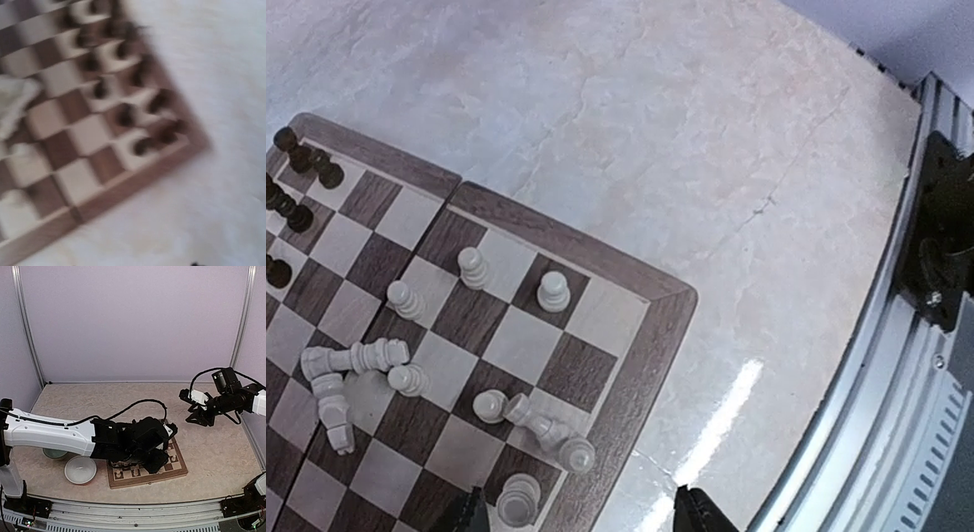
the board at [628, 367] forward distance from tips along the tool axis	11.3 cm.
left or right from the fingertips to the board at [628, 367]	Right.
